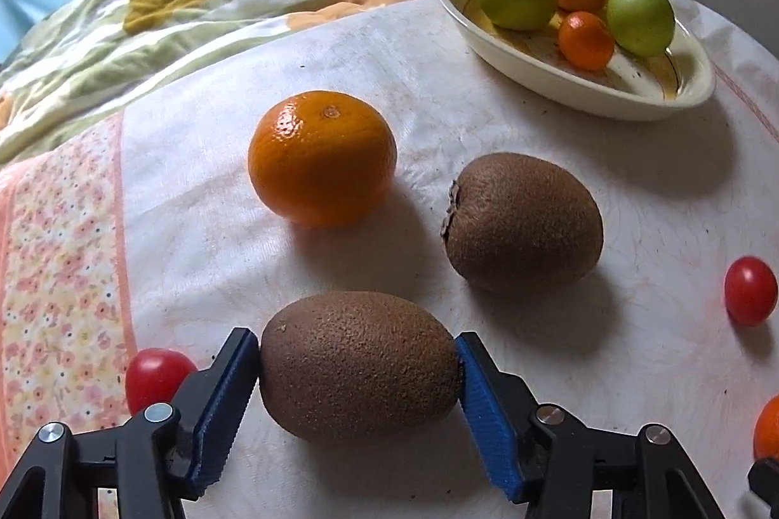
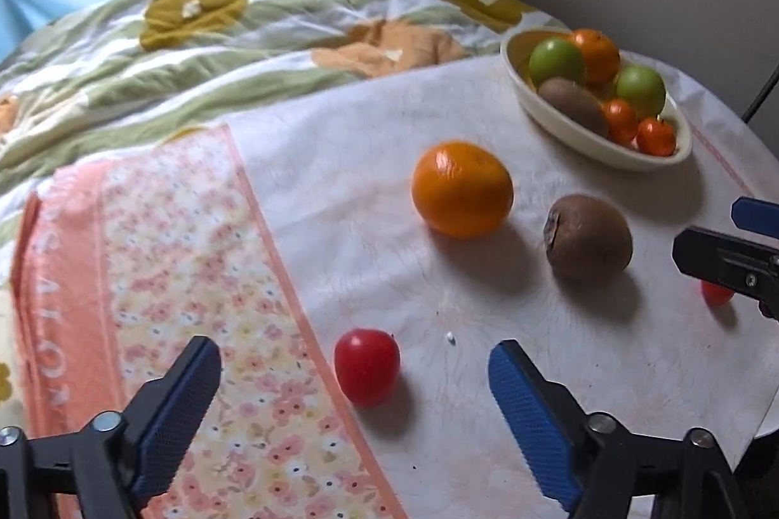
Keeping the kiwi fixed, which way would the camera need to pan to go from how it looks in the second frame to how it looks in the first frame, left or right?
right
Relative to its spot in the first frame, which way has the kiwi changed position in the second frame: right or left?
right
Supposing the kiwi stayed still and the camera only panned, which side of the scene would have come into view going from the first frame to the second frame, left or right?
left
